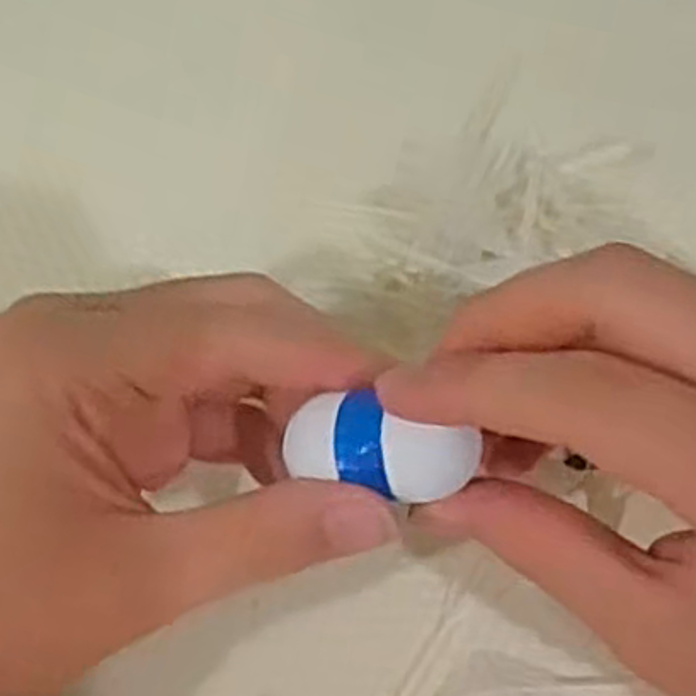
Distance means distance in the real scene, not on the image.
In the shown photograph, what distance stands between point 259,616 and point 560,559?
130 millimetres

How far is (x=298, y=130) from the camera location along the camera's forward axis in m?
0.47

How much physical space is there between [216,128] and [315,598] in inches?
8.29

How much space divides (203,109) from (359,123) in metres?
0.06

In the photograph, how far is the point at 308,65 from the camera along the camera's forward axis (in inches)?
18.71

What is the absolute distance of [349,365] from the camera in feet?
0.85

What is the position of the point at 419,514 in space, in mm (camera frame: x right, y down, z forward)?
(17, 39, 255)

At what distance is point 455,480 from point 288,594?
0.361 feet

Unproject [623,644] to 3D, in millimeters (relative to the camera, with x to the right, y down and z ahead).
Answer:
(60, 64, 232)

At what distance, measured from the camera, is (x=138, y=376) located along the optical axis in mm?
256

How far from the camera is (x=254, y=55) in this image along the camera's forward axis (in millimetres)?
472

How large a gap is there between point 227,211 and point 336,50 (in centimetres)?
8.2

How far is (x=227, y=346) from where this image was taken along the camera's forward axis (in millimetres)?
257

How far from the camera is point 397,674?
327 millimetres

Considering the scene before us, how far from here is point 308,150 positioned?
0.47 m

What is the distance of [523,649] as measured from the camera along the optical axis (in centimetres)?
32.7

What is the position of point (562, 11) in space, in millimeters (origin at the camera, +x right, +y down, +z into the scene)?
(88, -135, 465)
